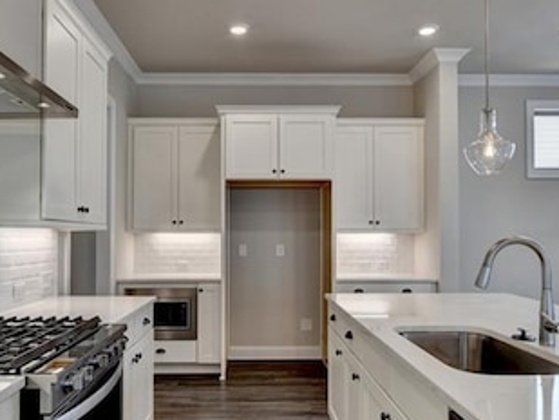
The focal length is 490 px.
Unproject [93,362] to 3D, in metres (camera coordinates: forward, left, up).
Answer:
(1.66, 0.64, -0.53)

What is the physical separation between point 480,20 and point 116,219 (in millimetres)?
3475

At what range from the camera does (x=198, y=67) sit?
491cm

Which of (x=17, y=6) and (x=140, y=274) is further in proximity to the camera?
(x=140, y=274)

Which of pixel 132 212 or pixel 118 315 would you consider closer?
pixel 118 315

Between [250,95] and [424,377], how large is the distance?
13.8ft

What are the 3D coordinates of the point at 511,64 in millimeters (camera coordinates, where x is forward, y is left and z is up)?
(4900, -2289, 1428)

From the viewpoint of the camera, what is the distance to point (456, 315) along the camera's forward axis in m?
2.31

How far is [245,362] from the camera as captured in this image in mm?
4955

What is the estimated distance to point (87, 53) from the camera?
2739 mm

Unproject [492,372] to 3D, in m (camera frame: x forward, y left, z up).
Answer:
(1.99, -0.88, -0.67)

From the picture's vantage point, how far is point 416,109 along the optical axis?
16.6ft

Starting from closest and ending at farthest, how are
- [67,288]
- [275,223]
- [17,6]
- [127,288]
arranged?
1. [17,6]
2. [67,288]
3. [127,288]
4. [275,223]

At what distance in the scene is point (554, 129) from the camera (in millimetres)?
5264

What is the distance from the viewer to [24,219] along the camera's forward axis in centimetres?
220

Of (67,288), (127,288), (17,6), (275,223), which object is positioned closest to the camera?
(17,6)

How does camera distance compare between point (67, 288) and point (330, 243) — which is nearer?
point (67, 288)

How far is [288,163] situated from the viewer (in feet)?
15.1

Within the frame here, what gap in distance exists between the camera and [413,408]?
1471 mm

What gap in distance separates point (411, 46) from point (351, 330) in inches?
116

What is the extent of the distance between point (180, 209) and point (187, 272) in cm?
67

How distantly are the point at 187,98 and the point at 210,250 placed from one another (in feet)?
5.20

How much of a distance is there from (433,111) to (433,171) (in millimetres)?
560
